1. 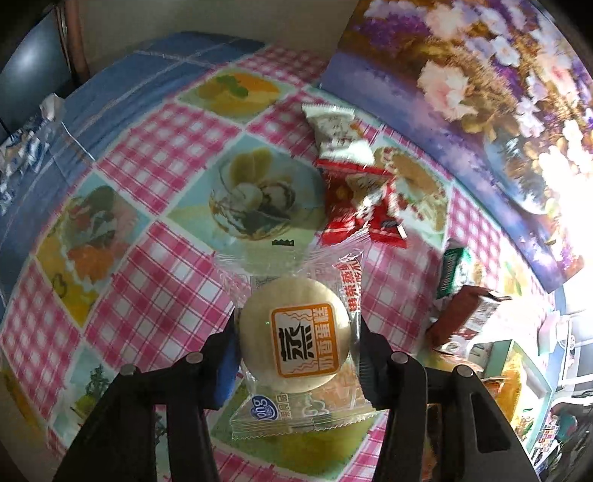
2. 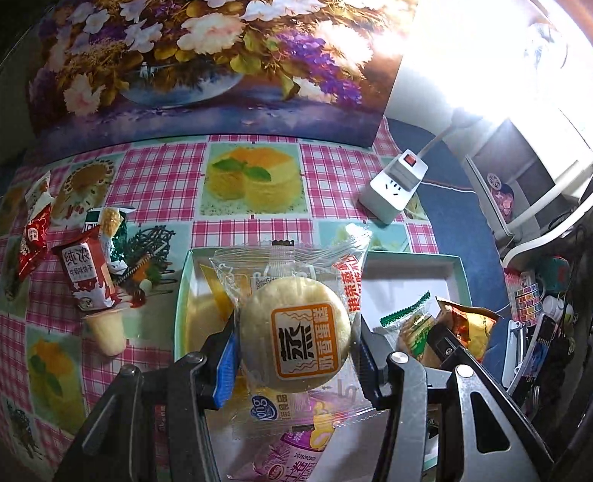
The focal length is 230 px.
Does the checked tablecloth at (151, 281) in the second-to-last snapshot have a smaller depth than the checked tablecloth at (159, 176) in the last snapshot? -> yep
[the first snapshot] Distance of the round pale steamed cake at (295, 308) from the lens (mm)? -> 90 mm
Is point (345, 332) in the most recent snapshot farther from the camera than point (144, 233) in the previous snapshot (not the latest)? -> nope
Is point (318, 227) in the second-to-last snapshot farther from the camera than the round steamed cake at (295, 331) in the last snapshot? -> yep
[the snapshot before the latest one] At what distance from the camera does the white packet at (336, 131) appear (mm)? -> 219 mm
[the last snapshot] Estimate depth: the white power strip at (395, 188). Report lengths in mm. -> 252 mm
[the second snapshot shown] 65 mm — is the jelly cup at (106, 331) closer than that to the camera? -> nope
